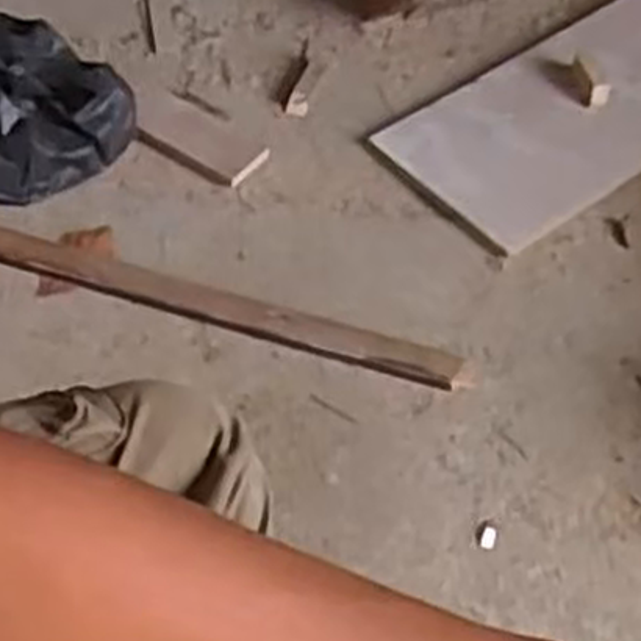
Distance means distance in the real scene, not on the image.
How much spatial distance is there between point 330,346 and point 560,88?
0.40 metres

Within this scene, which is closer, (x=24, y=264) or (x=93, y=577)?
(x=93, y=577)

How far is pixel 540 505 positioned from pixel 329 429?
16.4 cm

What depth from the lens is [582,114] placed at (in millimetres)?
1157

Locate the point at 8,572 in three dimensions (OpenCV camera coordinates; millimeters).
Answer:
(-89, 72, 335)

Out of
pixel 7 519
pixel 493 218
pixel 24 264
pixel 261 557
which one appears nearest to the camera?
pixel 7 519

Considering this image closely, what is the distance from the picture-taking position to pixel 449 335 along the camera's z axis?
0.98 meters

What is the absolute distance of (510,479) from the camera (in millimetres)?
893

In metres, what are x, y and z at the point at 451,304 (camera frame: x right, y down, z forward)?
(0.107, -0.013, 0.999)

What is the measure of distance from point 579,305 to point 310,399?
0.26 metres

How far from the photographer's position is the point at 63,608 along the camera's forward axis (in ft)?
1.11

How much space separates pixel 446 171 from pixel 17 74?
379 mm

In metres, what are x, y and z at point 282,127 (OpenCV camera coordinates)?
(-0.036, -0.178, 1.120)

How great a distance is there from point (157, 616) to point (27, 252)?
658 millimetres

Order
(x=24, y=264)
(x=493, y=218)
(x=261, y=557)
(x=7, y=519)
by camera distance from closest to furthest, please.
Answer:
1. (x=7, y=519)
2. (x=261, y=557)
3. (x=24, y=264)
4. (x=493, y=218)

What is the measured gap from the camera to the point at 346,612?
0.37m

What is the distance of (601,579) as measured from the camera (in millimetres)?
850

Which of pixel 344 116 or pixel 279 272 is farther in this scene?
pixel 344 116

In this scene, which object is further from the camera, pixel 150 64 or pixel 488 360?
pixel 150 64

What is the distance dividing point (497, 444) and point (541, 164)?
31.6cm

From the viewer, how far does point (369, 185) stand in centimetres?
107.5

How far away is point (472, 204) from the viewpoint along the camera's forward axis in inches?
41.92

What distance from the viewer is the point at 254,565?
36.5 centimetres
